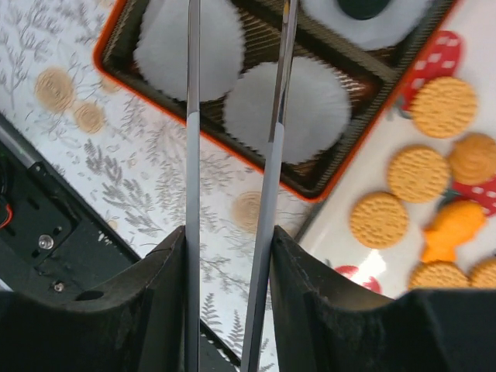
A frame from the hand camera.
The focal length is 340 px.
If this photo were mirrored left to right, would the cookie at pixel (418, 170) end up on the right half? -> no
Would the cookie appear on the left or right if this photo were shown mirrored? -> left
